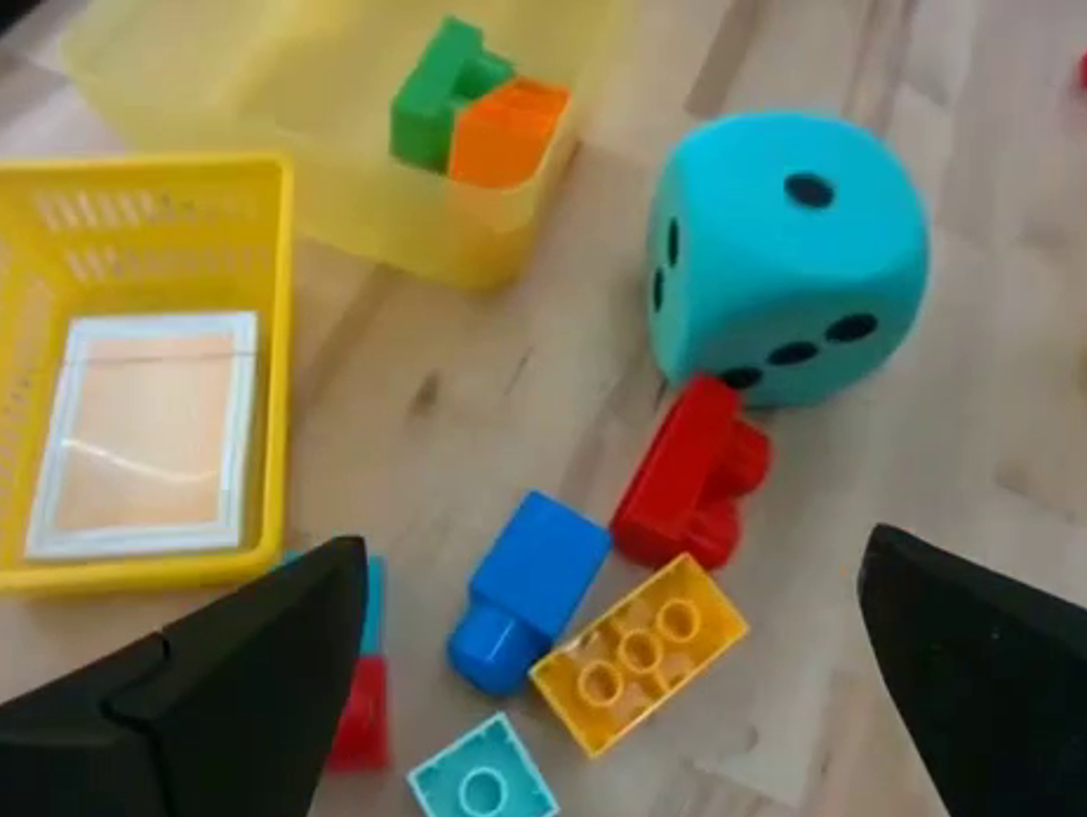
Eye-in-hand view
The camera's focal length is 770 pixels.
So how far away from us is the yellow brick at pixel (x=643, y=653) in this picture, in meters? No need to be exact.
0.24 m
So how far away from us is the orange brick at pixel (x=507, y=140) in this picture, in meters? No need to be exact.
0.28 m
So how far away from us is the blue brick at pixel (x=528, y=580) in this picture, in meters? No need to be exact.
0.23 m
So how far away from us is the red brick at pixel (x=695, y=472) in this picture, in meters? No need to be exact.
0.25 m
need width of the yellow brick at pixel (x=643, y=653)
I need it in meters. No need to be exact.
0.03 m
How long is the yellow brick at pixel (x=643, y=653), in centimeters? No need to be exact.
6 cm
